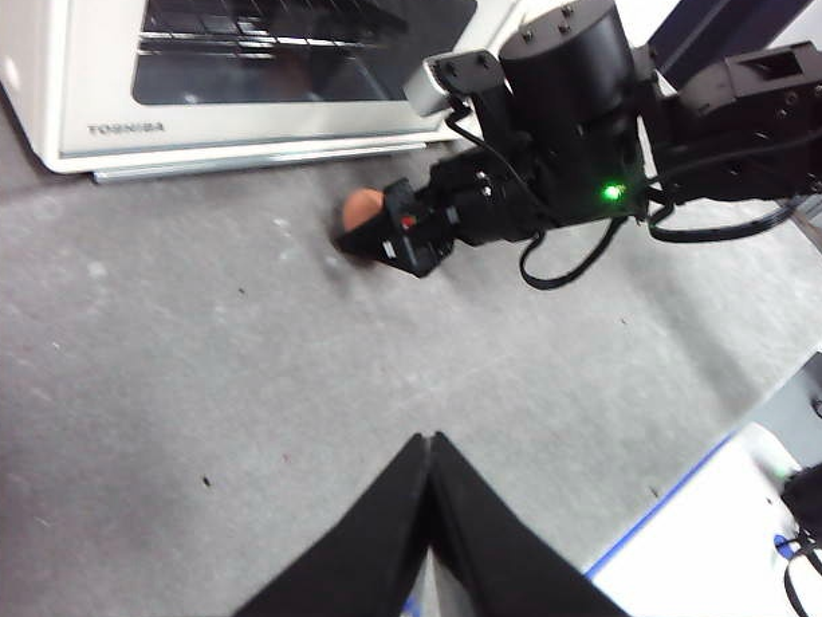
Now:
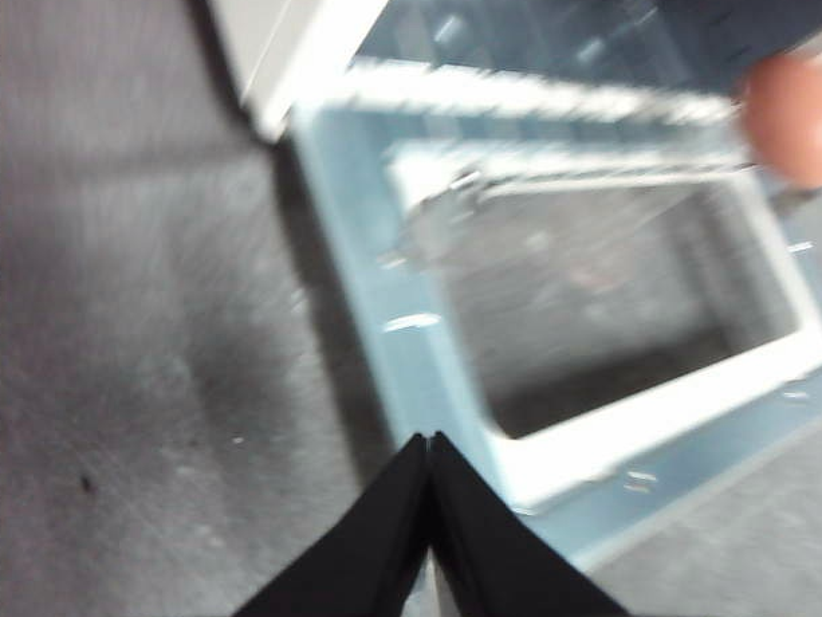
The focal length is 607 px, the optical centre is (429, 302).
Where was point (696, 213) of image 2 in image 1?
hidden
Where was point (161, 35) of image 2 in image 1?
out of view
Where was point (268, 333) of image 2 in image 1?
[73, 287]
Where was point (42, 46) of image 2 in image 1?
out of view
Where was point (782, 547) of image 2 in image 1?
[500, 391]
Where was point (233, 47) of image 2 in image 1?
[23, 123]
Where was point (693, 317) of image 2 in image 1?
hidden
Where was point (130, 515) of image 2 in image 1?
out of view
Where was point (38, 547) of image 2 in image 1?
out of view
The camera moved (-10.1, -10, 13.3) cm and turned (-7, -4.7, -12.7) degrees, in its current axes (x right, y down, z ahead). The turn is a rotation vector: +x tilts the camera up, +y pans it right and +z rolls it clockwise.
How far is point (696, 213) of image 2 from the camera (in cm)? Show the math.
In image 1: hidden, so can't triangulate
Depth by eye ≈ 38.4 cm
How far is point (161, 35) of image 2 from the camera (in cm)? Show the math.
In image 1: out of view, so can't triangulate
Depth by eye ≈ 23.6 cm
